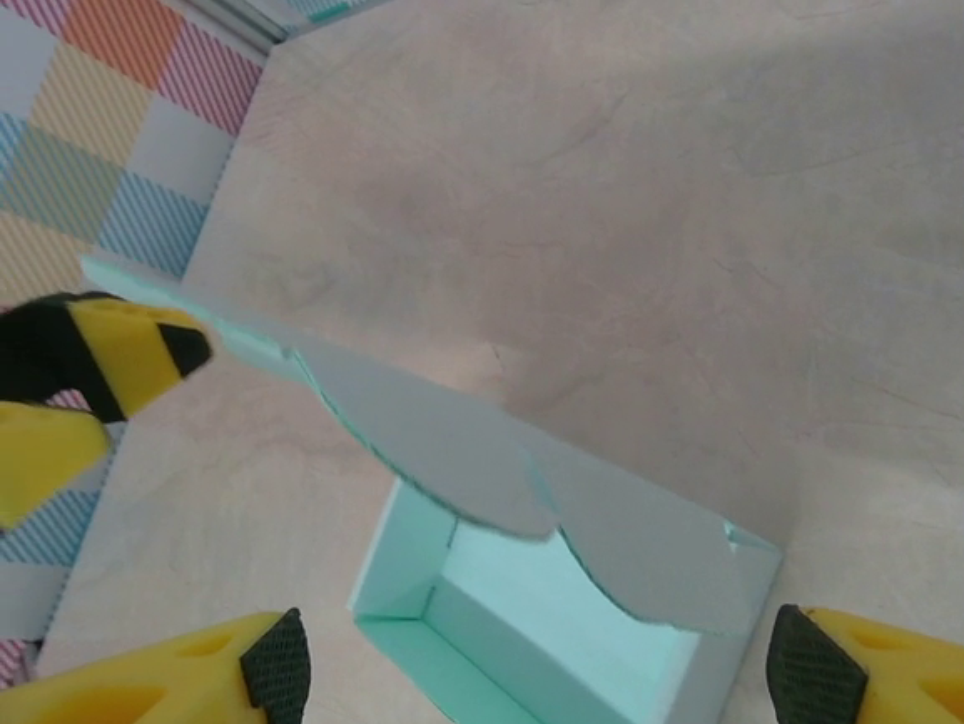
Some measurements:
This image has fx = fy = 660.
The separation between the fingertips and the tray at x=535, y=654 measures 18.6 centimetres.
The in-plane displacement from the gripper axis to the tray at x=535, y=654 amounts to 0.1 centimetres right and 13.8 centimetres down.
